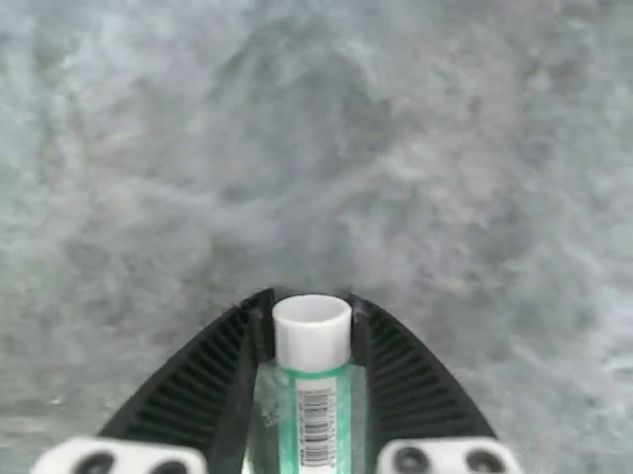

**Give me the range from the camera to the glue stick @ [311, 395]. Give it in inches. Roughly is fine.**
4 inches

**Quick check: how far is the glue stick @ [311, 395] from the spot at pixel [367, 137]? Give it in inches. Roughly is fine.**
3 inches

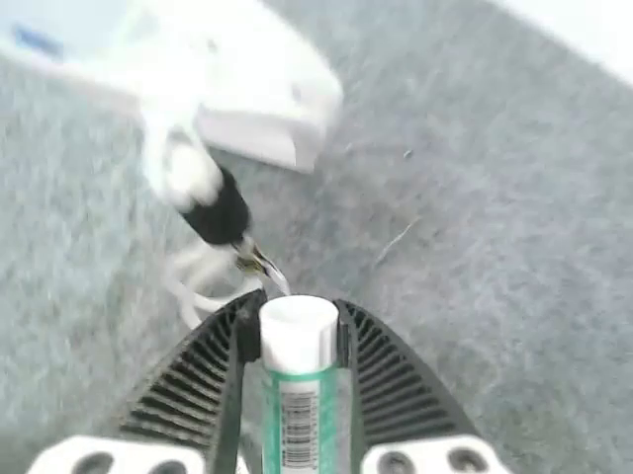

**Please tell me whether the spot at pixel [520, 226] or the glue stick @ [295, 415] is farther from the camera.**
the spot at pixel [520, 226]

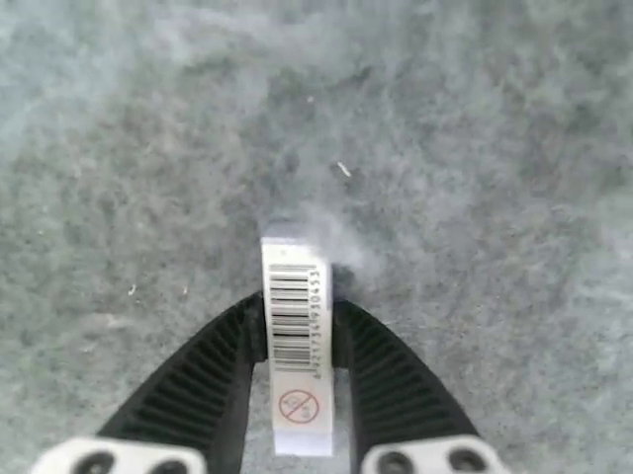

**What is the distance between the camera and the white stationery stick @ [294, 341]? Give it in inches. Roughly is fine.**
5 inches

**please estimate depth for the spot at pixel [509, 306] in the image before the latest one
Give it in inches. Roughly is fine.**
11 inches

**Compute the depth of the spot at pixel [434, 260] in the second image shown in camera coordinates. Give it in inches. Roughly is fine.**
11 inches

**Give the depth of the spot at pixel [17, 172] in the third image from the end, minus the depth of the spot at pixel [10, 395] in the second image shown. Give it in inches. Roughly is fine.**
-5 inches

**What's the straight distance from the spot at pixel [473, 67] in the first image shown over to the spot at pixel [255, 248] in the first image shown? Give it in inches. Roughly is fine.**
3 inches

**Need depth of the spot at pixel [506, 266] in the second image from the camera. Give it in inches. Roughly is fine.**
11 inches

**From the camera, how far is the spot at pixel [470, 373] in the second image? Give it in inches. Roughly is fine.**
10 inches

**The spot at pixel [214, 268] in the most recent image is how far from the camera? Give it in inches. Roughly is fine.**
5 inches

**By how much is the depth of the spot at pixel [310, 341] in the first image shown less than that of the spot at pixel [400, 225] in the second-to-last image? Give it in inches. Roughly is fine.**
7 inches

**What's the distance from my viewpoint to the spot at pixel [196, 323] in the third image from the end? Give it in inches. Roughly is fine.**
5 inches

